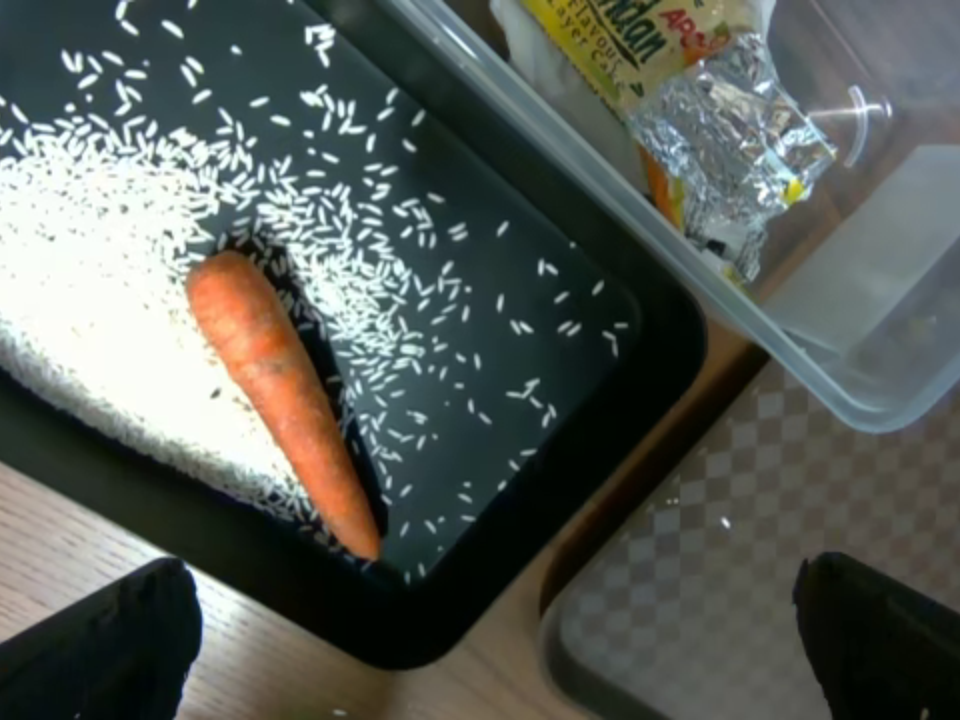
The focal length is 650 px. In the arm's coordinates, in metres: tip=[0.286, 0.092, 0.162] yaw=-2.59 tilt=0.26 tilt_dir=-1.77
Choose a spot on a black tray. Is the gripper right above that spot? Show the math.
Black tray: pixel (393, 623)
Going straight down, the gripper lands at: (414, 332)
Gap right in the image: about -0.013 m
Gap up in the image: about -0.127 m
Image right, in the arm's axes = (cos(yaw), sin(yaw)) = (cos(-2.59), sin(-2.59)) = (-0.852, -0.524)
Image up, in the arm's axes = (-sin(yaw), cos(yaw)) = (0.524, -0.852)
Move = gap right * image right + gap up * image up = -0.013 * (-0.852, -0.524) + (-0.127) * (0.524, -0.852) = (-0.055, 0.115) m
New position = tip + move = (0.286, 0.092) + (-0.055, 0.115) = (0.231, 0.207) m
Distance to move = sqrt((-0.055)^2 + 0.115^2) = 0.127 m
Lined up (within 0.02 m)? 0.127 >= 0.02, so no
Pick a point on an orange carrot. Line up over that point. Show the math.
Orange carrot: pixel (237, 309)
Going straight down, the gripper lands at: (414, 332)
Gap right in the image: about -0.061 m
Gap up in the image: about 0.016 m
Image right, in the arm's axes = (cos(yaw), sin(yaw)) = (cos(-2.59), sin(-2.59)) = (-0.852, -0.524)
Image up, in the arm's axes = (-sin(yaw), cos(yaw)) = (0.524, -0.852)
Move = gap right * image right + gap up * image up = -0.061 * (-0.852, -0.524) + 0.016 * (0.524, -0.852) = (0.060, 0.018) m
New position = tip + move = (0.286, 0.092) + (0.060, 0.018) = (0.346, 0.110) m
Distance to move = sqrt(0.060^2 + 0.018^2) = 0.063 m
Lined up to begin with (within 0.02 m)? 0.063 >= 0.02, so no
